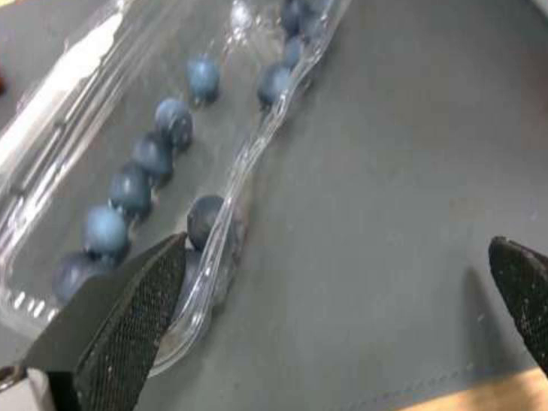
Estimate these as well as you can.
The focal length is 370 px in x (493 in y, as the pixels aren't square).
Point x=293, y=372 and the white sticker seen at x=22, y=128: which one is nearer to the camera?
The closer one is point x=293, y=372.

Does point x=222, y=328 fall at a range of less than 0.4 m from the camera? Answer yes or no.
Yes.

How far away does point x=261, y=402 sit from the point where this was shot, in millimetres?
I'd estimate 124 mm.

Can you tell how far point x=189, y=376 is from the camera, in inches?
It's roughly 5.4 in from the lens.

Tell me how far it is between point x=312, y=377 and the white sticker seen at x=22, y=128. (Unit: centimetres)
I get 18.6 cm.

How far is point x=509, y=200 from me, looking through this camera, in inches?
Close to 5.3 in.

